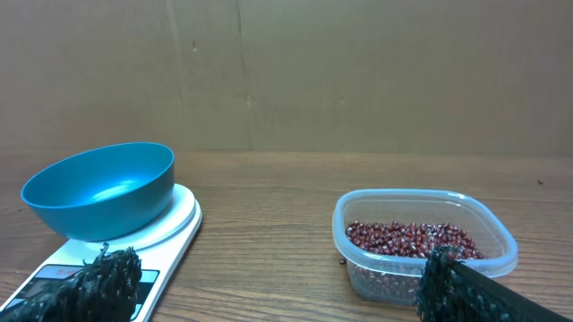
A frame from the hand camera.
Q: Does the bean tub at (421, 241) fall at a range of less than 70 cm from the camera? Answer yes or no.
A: yes
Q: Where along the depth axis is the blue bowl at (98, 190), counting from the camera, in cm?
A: 41.8 cm
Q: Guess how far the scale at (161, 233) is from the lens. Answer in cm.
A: 34.8 cm
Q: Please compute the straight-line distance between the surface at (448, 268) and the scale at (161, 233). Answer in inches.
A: 13.2 in
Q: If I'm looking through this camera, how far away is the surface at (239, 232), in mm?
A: 400 mm
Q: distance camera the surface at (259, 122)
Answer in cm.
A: 62.1 cm
